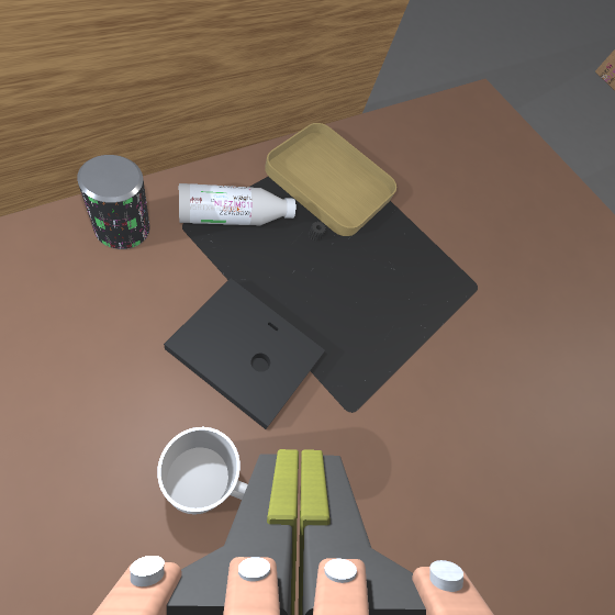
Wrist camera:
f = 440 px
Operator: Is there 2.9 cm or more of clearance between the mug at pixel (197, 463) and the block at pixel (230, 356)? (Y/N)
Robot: Y
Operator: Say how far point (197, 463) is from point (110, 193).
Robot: 33.5 cm
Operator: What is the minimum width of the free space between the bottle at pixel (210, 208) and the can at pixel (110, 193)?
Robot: 4.1 cm
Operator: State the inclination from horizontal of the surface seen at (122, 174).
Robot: 0 degrees
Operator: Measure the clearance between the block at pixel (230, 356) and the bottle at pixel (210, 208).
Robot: 9.1 cm
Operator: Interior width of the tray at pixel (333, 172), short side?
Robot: 15.1 cm
